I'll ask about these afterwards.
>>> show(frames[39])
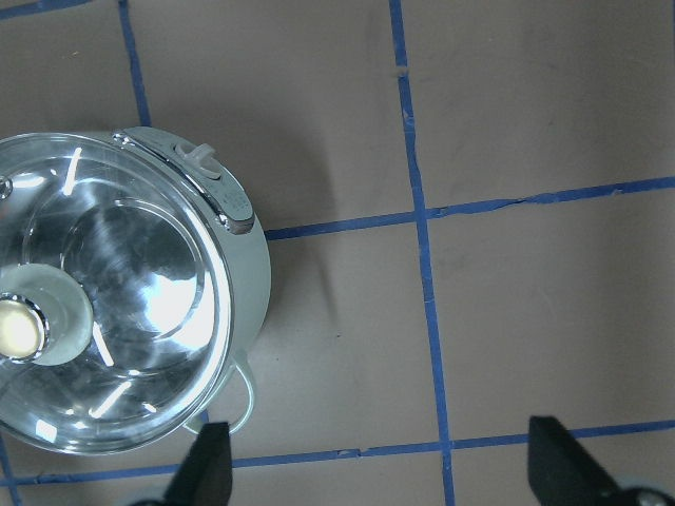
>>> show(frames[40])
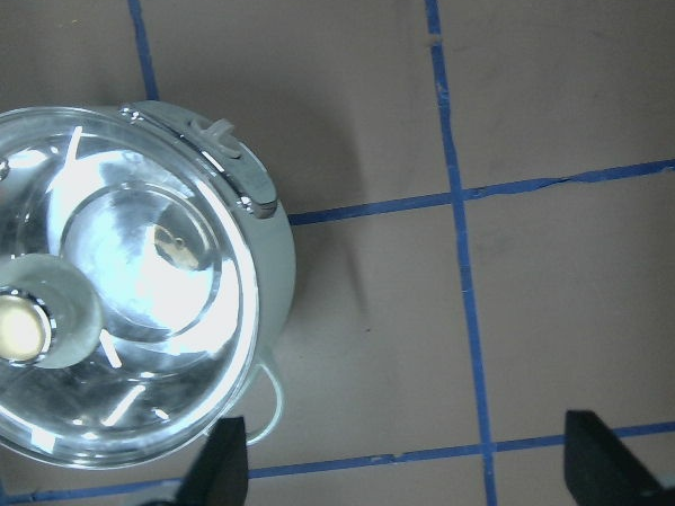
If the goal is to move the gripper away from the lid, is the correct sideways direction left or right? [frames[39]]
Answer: right
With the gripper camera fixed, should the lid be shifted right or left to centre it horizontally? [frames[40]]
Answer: right
